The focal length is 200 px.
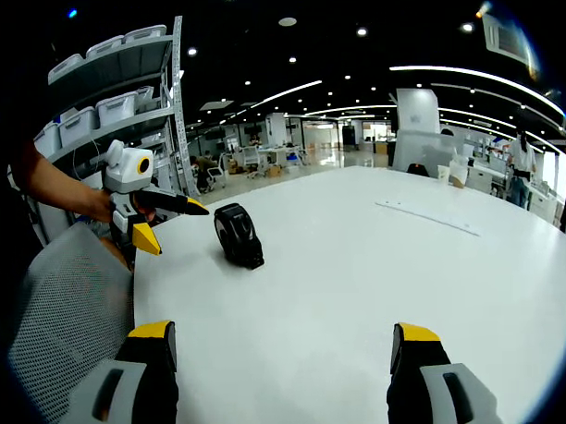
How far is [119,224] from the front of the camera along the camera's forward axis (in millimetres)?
181

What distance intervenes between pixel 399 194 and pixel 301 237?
0.392 m

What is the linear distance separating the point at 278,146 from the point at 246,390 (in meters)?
5.484

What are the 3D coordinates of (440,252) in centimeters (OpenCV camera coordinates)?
(26.8, 6.2, 24.8)

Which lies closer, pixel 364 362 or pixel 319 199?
pixel 364 362

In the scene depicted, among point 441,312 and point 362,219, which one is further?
point 362,219

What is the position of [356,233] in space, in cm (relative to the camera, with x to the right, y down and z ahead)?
(13.7, 3.8, 34.6)

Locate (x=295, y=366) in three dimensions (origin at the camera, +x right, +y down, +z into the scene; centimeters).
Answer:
(1.1, 13.5, 13.3)

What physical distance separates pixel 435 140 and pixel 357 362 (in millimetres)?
1185

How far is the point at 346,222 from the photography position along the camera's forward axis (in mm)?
395

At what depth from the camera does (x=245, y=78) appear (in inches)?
146.96

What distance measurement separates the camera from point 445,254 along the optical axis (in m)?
0.240

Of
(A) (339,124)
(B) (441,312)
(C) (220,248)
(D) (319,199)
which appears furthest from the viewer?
(A) (339,124)

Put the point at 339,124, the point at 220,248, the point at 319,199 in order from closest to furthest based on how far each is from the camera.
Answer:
1. the point at 220,248
2. the point at 319,199
3. the point at 339,124

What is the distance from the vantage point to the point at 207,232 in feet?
1.412

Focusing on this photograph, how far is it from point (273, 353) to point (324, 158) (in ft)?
16.524

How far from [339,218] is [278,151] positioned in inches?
188.17

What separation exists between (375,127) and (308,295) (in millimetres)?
6036

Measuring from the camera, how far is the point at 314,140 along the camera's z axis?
5.339 m

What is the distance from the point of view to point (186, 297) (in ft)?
0.756

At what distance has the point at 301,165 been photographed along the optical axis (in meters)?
4.883

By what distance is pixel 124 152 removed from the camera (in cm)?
21.2

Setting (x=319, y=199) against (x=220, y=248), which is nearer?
(x=220, y=248)
